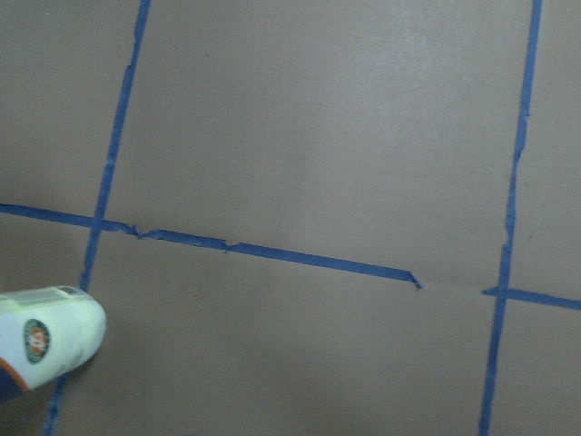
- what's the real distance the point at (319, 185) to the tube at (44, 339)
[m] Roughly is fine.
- 0.26 metres
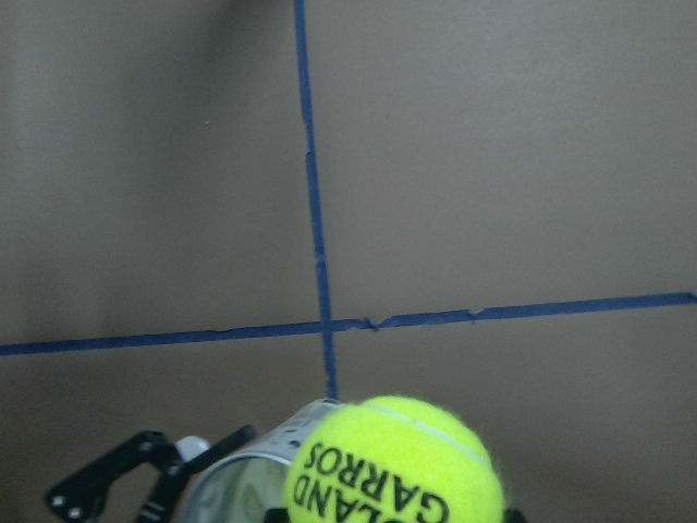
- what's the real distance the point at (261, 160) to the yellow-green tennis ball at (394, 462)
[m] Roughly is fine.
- 0.37 metres
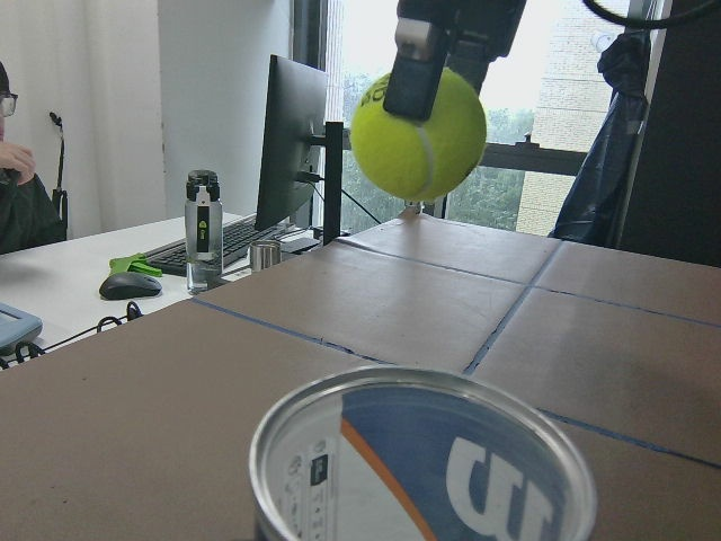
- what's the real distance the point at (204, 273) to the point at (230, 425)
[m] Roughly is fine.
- 0.62 metres
